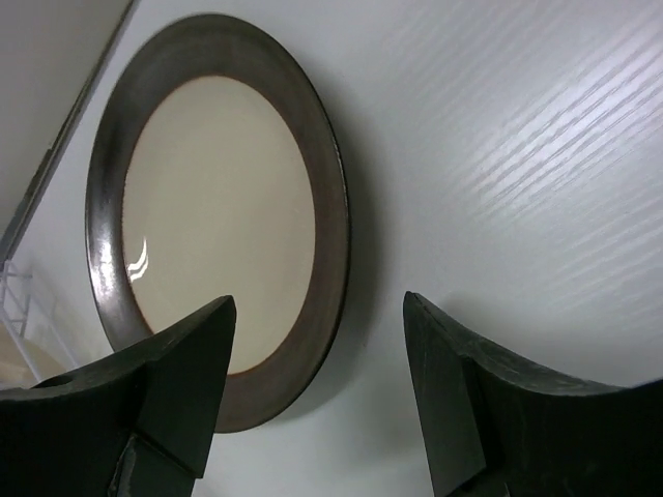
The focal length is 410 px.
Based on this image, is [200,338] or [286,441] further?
[286,441]

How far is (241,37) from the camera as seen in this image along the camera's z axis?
0.643 ft

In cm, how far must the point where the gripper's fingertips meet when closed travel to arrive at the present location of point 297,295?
5.6

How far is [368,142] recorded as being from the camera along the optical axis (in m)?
0.191

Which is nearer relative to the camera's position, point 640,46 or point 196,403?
point 196,403

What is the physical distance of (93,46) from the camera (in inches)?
13.26

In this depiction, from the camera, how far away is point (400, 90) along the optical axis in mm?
181

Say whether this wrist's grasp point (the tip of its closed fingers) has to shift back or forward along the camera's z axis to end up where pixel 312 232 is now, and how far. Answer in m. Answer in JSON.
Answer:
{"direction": "forward", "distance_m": 0.051}

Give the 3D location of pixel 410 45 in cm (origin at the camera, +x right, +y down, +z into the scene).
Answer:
(3.4, -9.0, 17.7)

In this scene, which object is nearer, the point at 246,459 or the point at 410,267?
the point at 410,267

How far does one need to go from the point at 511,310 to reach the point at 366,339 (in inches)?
2.66

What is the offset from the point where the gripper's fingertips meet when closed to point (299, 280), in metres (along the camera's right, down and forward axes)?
(-0.012, -0.005, 0.055)

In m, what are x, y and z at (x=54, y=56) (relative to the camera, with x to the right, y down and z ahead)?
(-0.228, -0.160, 0.331)

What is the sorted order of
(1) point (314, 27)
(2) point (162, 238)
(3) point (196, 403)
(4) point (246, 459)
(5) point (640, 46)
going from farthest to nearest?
(2) point (162, 238) > (4) point (246, 459) > (1) point (314, 27) > (5) point (640, 46) > (3) point (196, 403)

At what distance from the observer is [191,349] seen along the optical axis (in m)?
0.103

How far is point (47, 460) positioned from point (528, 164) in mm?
160

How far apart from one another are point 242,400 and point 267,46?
17.2 cm

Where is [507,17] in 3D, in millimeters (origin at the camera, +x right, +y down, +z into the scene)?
(66, -89, 154)

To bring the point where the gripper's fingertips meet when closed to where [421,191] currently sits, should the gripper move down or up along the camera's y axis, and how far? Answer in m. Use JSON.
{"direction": "up", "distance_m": 0.045}

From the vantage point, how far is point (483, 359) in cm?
8.6

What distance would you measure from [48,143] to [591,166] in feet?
1.495

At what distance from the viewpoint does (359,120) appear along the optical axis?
0.193 meters

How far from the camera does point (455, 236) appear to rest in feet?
0.552

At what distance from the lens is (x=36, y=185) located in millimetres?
420

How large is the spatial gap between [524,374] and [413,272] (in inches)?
4.02

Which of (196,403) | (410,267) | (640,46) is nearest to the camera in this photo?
(196,403)

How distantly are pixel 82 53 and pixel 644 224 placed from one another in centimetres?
40.5
